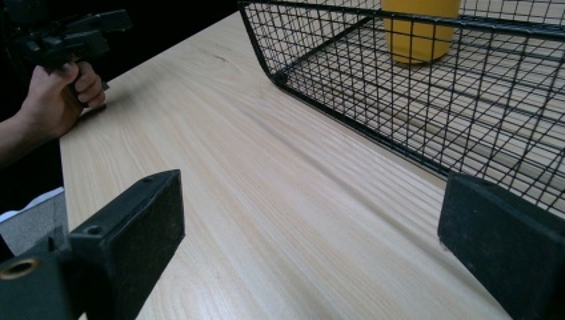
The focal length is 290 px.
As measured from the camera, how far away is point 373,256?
0.572 ft

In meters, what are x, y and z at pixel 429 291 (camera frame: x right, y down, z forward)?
(0.078, 0.070, 0.153)

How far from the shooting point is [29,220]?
57.59 inches

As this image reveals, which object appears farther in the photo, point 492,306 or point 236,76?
point 236,76

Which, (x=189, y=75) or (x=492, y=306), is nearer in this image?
(x=492, y=306)

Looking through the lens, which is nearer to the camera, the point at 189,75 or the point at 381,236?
the point at 381,236

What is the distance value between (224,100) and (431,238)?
27.6 cm

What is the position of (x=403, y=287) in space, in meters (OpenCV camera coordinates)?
(0.066, 0.070, 0.158)

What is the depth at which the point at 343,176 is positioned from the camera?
0.22m

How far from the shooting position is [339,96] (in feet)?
0.95

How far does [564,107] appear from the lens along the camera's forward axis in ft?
0.68

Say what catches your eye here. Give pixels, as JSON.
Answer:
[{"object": "basket", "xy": [320, 66]}]

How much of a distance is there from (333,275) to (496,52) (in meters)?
0.26

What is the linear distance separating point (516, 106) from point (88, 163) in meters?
0.43

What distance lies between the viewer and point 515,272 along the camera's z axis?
0.07m

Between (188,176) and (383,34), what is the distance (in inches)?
11.28

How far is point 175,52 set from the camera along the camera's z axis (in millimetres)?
550

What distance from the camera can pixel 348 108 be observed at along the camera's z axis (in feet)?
0.91
